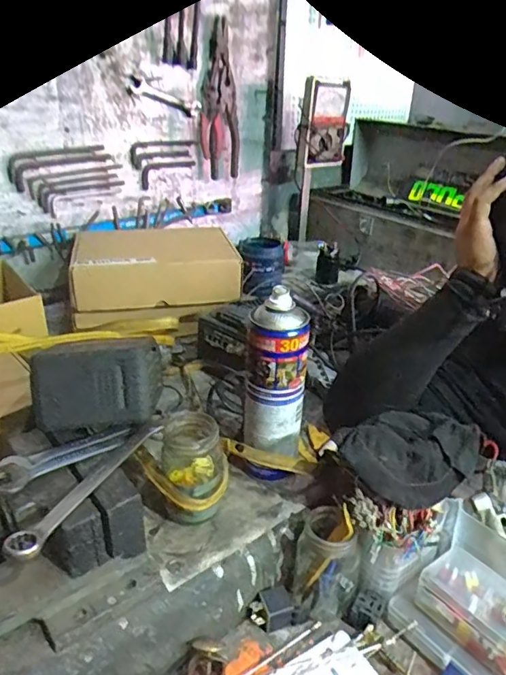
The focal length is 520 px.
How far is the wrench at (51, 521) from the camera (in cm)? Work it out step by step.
Edge pixels: (6, 557), (163, 427)
Real size parallel to the image plane: about 18.2 cm
Size in the image = sqrt((163 - 6)^2 + (557 - 427)^2) = 204 px
Depth = focal length * real size / size in the image = 520 * 18.2 / 204 = 46.4 cm
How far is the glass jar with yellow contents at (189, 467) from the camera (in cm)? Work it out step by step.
Edge pixels: (196, 411), (185, 523)
Real size parallel to the image plane: about 11.7 cm
Size in the image = sqrt((196 - 185)^2 + (523 - 411)^2) = 113 px
Depth = focal length * real size / size in the image = 520 * 11.7 / 113 = 53.8 cm
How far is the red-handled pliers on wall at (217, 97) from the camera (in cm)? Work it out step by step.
Edge pixels: (219, 16), (231, 177)
Real size parallel to the image plane: about 32.9 cm
Size in the image = sqrt((231 - 219)^2 + (177 - 16)^2) = 161 px
Depth = focal length * real size / size in the image = 520 * 32.9 / 161 = 106.3 cm
